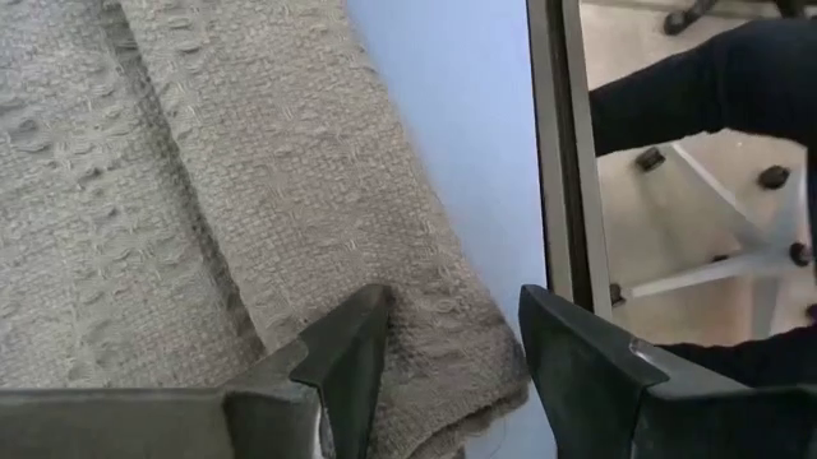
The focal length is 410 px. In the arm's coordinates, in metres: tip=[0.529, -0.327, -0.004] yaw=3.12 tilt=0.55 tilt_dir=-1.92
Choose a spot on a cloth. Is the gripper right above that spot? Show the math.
Cloth: pixel (217, 195)
Where the gripper would land: (450, 304)
Error right in the picture ≈ -0.060 m
Error up in the picture ≈ 0.028 m
Picture right, in the arm's axes = (cos(yaw), sin(yaw)) = (cos(3.12), sin(3.12)) = (-1.000, 0.022)
Picture up, in the arm's axes = (-sin(yaw), cos(yaw)) = (-0.022, -1.000)
Move = error right × picture right + error up × picture up = -0.060 × (-1.000, 0.022) + 0.028 × (-0.022, -1.000) = (0.059, -0.029) m
Goal = tip + move = (0.529, -0.327) + (0.059, -0.029) = (0.588, -0.356) m
Length of the move = √(0.059² + (-0.029)²) = 0.066 m
Lined up (within 0.02 m)? 0.066 ≥ 0.02, so no
